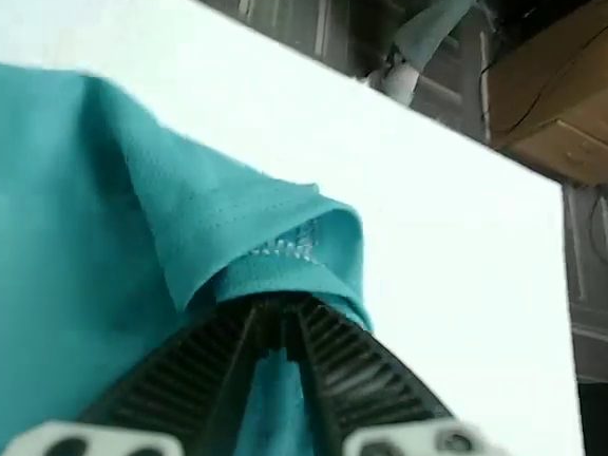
From the viewpoint of this photo, the spot at <591, 271> is 171.7 cm away.
From the viewpoint of this photo, the spot at <469, 284> is 32.8 cm away.
From the viewpoint of this photo, the spot at <302, 43> is 127.4 cm away.
From the viewpoint of this photo, the spot at <416, 359> is 28.8 cm away.
From the viewpoint of this photo, the spot at <347, 334> is 10.9 cm away.
